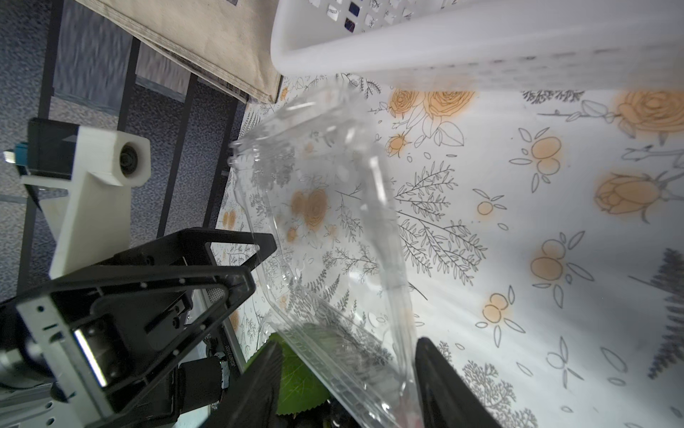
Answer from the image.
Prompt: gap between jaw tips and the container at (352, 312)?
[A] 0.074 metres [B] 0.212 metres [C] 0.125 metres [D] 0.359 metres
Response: C

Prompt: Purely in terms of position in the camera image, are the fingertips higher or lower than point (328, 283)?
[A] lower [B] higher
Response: A

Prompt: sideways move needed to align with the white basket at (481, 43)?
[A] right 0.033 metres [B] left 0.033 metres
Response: A

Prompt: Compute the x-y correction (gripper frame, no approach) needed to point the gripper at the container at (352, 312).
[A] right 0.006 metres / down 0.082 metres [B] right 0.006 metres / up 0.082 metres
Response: A

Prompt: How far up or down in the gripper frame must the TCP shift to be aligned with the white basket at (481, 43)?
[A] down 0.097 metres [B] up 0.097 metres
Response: B

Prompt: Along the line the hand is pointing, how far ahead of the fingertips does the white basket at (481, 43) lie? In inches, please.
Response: 0.3 inches

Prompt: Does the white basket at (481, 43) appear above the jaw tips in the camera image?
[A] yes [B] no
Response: A

